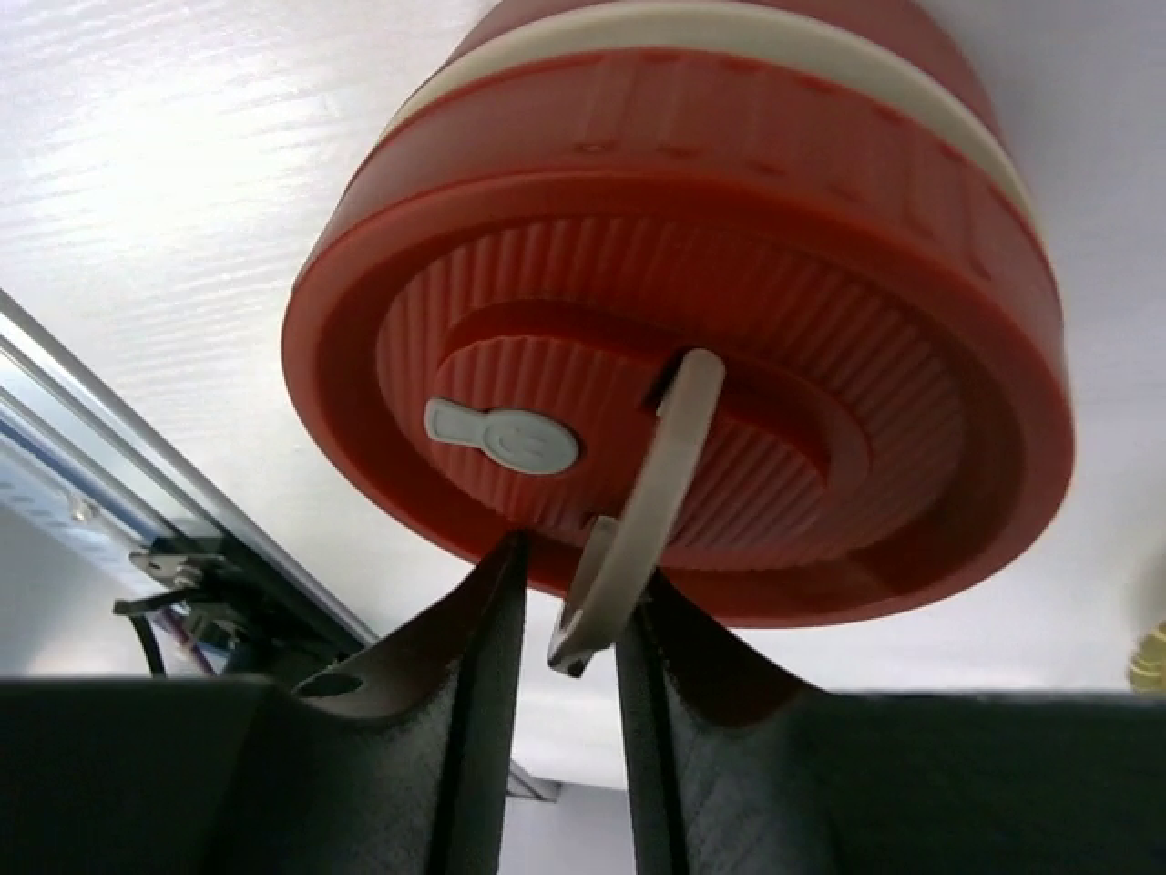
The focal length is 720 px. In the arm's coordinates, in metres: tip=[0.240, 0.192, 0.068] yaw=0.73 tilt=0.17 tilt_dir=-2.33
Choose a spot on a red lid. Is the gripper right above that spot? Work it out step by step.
Red lid: pixel (585, 217)
Going straight down, the gripper lands at: (565, 540)
Error right in the picture ≈ 0.005 m
Error up in the picture ≈ 0.083 m
Picture right, in the arm's axes = (cos(yaw), sin(yaw)) = (cos(0.73), sin(0.73)) = (0.745, 0.667)
Picture up, in the arm's axes = (-sin(yaw), cos(yaw)) = (-0.667, 0.745)
Move = error right × picture right + error up × picture up = 0.005 × (0.745, 0.667) + 0.083 × (-0.667, 0.745) = (-0.052, 0.065) m
Goal = tip + move = (0.240, 0.192) + (-0.052, 0.065) = (0.188, 0.257) m
Distance to move = √((-0.052)² + 0.065²) = 0.083 m
Lined up (within 0.02 m)? 0.083 ≥ 0.02, so no
